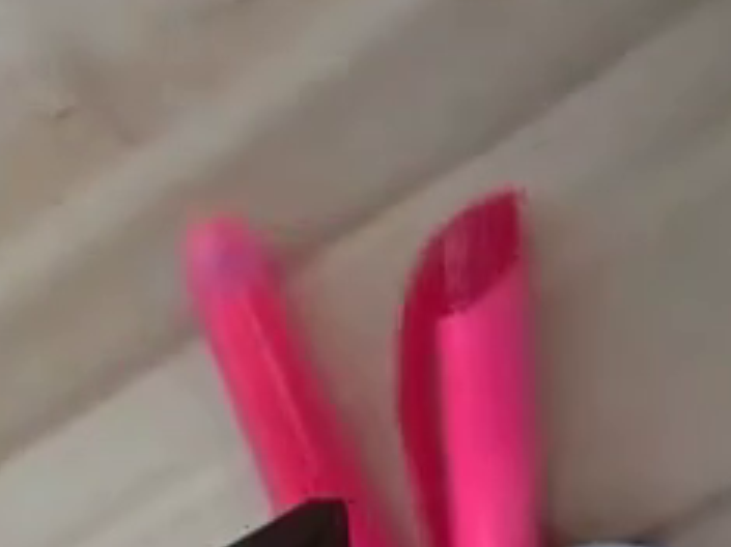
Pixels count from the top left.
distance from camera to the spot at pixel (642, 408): 13.0 cm
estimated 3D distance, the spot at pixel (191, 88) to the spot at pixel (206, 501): 5.6 cm
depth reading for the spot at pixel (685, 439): 13.0 cm
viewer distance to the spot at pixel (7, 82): 14.2 cm
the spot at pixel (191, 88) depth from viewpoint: 13.7 cm
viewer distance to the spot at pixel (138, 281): 14.2 cm
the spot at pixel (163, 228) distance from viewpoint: 14.0 cm
